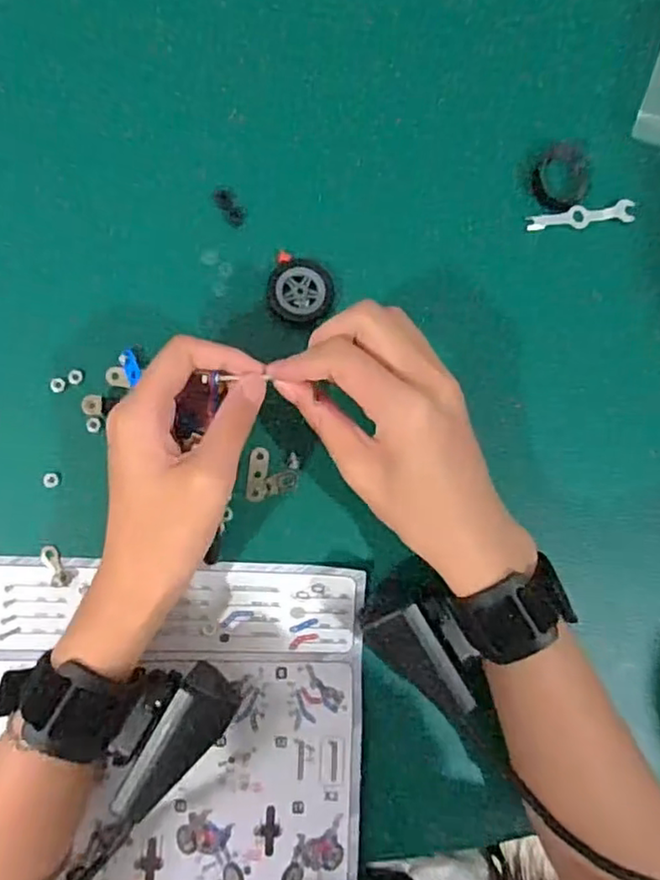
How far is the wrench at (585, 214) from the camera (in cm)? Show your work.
Edge pixels: (525, 224), (634, 211)
Actual span parallel to the image plane ≈ 6.5 cm
Span in pixels = √((634 - 525)² + (224 - 211)²) = 110 px
Focal length ≈ 630 px
Distance from the camera = focal length · actual span / span in pixels = 630 · 6.5 / 110 = 37.2 cm
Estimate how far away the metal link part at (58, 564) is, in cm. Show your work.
Edge pixels: (47, 545), (65, 586)
Actual span parallel to the image plane ≈ 2.3 cm
Span in pixels = √((65 - 47)² + (586 - 545)²) = 45 px
Distance from the camera = focal length · actual span / span in pixels = 630 · 2.3 / 45 = 32.2 cm
